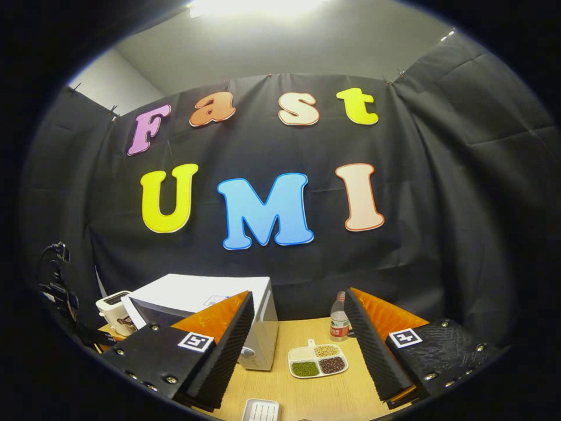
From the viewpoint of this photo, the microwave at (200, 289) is 47 cm away.
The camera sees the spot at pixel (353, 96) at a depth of 72 cm.
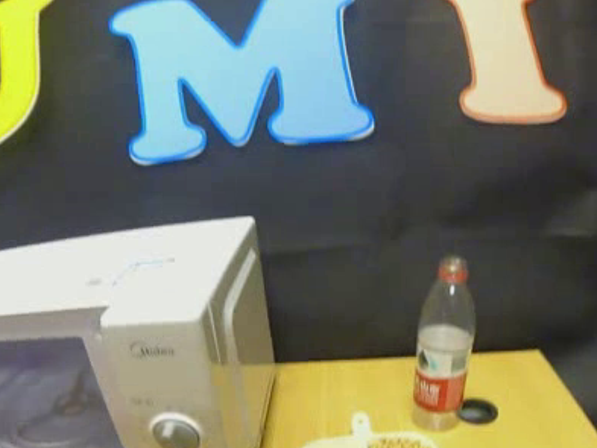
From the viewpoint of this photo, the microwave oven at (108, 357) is 33 cm away.
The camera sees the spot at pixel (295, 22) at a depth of 65 cm.
